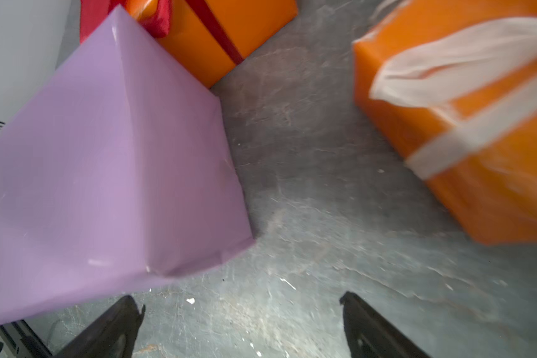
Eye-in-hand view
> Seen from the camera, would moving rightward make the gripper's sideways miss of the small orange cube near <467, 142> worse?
No.
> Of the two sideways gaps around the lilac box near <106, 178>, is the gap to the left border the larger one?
No.
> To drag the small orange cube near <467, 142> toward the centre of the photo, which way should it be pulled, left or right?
Left.
